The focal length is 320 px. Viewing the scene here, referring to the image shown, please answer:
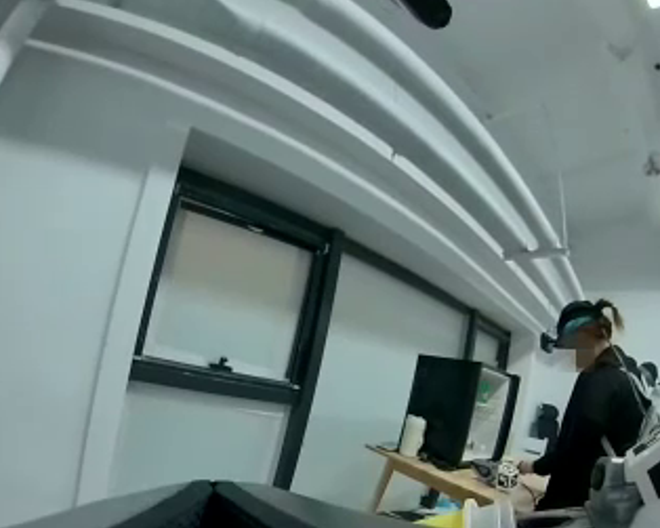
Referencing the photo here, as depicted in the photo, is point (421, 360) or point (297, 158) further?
point (421, 360)

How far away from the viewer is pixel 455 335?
2.68 metres

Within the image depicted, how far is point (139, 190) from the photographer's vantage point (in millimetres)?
894

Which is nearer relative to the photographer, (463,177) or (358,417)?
(463,177)

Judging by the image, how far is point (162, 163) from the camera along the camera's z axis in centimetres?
96.0

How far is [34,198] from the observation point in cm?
66.7

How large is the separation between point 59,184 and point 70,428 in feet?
2.51

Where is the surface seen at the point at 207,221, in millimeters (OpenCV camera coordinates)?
(-532, -203, 1360)

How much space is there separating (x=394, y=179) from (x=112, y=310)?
142.5cm

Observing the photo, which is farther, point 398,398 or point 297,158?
point 398,398

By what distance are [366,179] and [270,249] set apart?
22.59 inches

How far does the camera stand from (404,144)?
1.37 m

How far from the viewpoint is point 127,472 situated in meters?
0.94

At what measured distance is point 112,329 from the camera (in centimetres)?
76.9

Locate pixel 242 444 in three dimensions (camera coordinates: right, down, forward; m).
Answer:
(-0.368, 0.859, 1.320)

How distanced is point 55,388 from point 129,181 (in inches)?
27.39

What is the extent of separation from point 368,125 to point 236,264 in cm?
80.4

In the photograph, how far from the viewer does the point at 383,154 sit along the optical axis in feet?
4.98

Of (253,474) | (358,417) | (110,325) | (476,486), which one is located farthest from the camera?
(358,417)

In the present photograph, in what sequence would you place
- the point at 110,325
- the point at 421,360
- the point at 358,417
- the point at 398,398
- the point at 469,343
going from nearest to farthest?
the point at 110,325, the point at 421,360, the point at 358,417, the point at 398,398, the point at 469,343

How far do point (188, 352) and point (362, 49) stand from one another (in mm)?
1286

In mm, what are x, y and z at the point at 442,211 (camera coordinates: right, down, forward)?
(644, -303, 1933)

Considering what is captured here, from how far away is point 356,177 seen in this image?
1.57 meters
